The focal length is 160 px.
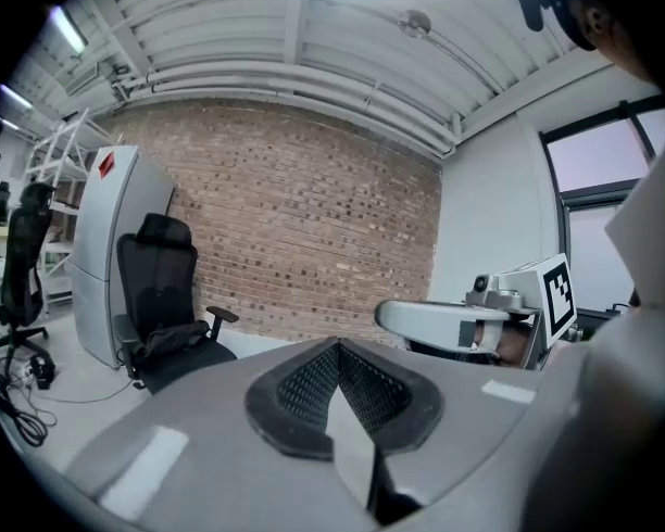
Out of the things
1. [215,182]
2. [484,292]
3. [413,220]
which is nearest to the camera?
[484,292]

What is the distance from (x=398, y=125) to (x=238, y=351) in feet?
8.291

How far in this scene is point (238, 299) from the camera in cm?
123.4

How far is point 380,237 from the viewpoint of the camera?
57.70 inches

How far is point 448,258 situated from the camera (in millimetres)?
1445

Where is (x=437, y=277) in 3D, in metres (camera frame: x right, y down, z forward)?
(1.100, 0.128, 1.549)

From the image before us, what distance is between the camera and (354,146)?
4.462 feet

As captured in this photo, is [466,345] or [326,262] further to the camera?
[326,262]

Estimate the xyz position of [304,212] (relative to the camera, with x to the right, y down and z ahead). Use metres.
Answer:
(-0.231, -0.446, 1.308)

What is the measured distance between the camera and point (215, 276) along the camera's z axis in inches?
46.64

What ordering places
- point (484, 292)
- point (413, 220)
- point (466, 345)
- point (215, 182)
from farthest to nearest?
1. point (413, 220)
2. point (215, 182)
3. point (484, 292)
4. point (466, 345)

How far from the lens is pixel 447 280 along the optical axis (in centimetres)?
141.5

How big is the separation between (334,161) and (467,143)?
152.9cm

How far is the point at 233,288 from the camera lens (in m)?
1.221

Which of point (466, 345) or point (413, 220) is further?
point (413, 220)

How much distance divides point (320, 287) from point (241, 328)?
75.7 centimetres

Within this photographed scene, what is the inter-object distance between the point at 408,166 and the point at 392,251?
959mm

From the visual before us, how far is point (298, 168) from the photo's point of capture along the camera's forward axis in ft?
4.163

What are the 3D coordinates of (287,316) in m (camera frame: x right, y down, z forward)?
(-0.377, 0.425, 1.327)

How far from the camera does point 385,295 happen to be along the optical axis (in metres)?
1.508

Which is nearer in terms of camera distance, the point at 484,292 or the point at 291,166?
the point at 484,292

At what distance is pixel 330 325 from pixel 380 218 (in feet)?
3.517

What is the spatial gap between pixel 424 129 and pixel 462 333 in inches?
75.37
